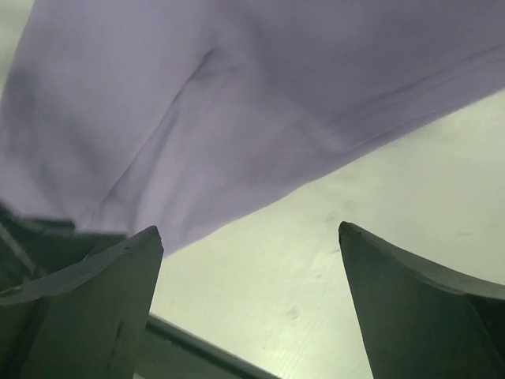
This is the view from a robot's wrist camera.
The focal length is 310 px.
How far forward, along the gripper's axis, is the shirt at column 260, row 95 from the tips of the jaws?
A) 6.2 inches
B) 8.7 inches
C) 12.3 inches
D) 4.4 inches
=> D
